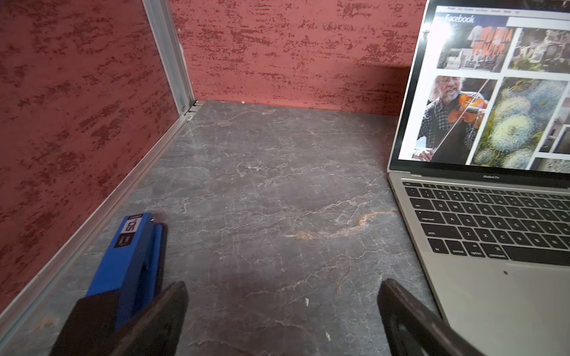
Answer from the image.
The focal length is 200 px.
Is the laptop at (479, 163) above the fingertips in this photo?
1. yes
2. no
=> 1
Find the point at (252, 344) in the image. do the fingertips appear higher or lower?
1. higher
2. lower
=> 1
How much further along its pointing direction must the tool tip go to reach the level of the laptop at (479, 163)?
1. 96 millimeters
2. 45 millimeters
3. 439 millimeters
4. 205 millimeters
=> 4
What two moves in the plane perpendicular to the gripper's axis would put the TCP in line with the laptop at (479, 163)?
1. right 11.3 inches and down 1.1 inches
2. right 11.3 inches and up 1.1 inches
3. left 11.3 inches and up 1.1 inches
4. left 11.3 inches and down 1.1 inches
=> 1
